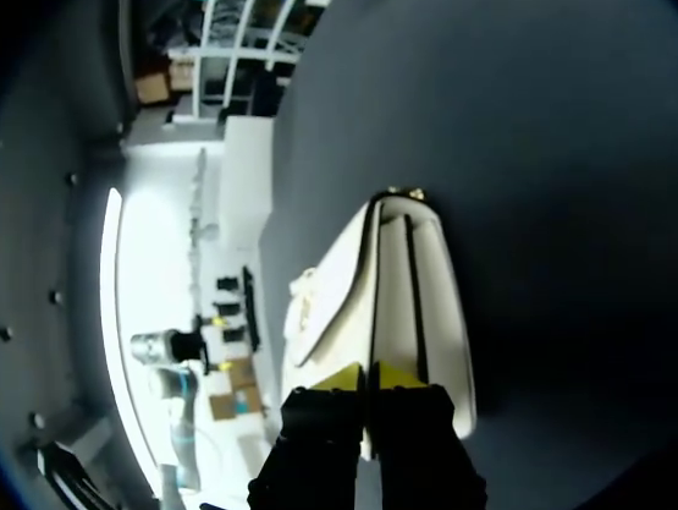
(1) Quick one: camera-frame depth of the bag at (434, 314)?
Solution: 0.126 m
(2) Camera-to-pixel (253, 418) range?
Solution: 2.393 m
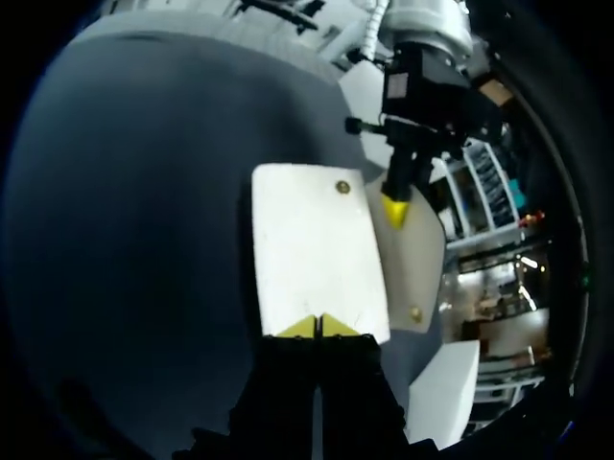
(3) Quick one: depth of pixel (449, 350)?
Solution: 0.489 m
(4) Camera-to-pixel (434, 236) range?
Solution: 0.164 m
